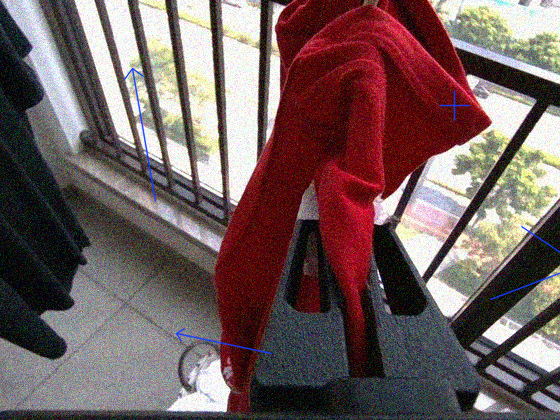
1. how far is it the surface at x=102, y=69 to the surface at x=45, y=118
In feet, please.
1.0
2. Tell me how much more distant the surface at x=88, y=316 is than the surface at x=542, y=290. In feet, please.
2.0
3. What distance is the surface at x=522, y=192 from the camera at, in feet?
2.3
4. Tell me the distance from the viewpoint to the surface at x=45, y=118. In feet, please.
4.7
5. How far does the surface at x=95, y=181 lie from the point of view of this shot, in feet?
5.0
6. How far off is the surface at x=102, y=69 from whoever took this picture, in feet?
4.4
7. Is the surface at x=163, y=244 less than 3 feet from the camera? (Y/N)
N
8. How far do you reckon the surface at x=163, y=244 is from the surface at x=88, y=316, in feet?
1.2
